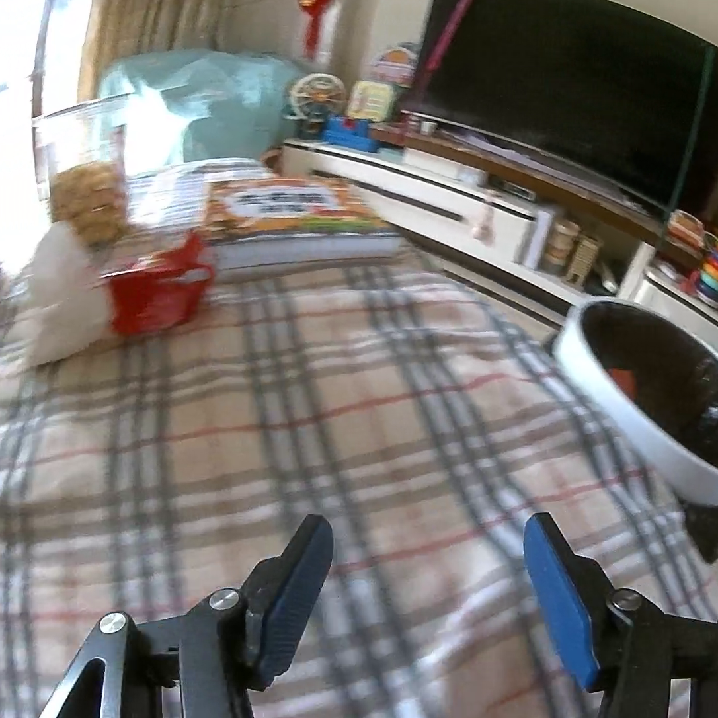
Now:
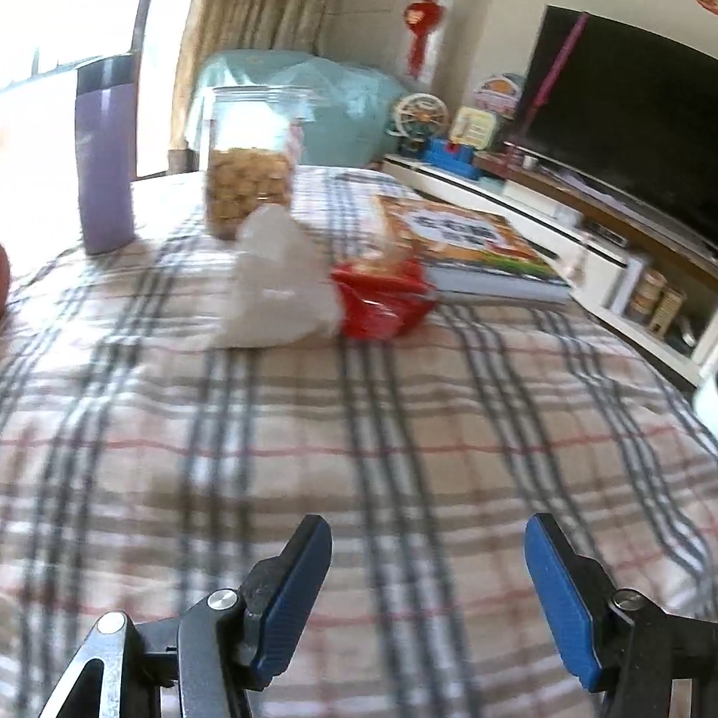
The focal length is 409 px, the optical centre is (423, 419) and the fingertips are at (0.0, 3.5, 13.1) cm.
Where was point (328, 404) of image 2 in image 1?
[105, 404]
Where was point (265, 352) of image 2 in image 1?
[64, 363]
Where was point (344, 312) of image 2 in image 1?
[116, 311]
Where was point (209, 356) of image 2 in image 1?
[24, 376]
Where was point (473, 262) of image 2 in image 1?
[282, 230]
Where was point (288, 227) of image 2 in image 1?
[64, 241]
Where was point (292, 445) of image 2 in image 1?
[62, 450]
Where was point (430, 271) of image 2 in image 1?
[222, 250]
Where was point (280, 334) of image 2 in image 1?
[71, 344]
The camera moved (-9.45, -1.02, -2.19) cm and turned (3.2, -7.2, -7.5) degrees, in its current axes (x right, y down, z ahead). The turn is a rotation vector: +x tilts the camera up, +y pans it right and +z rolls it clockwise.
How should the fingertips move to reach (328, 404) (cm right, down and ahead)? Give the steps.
Match in image 1: (105, 404)
Lens distortion: too large to triangulate
Estimated depth ≈ 20.5 cm
Right of the camera = (x − centre x) × depth ÷ focal length = (328 − 423) × 20.5 ÷ 409 = -4.8 cm
Down from the camera = (y − centre y) × depth ÷ focal length = (404 − 419) × 20.5 ÷ 409 = -0.8 cm
Offset = (right, down, depth) − fingertips = (-4.8, -0.8, 20.5) − (0.0, 3.5, 13.1) = (-4.8, -4.3, 7.4) cm
Is that point where the fingertips would close? no
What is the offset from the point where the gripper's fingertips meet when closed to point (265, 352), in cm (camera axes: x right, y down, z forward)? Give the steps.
Match in image 1: (64, 363)
Lens distortion: too large to triangulate
Estimated depth ≈ 21.9 cm
Right of the camera ≈ -9.0 cm
Down from the camera ≈ -3.8 cm
Offset = (right, down, depth) − fingertips = (-9.0, -3.8, 21.9) − (0.0, 3.5, 13.1) = (-9.0, -7.3, 8.8) cm
Is that point where the fingertips would close? no
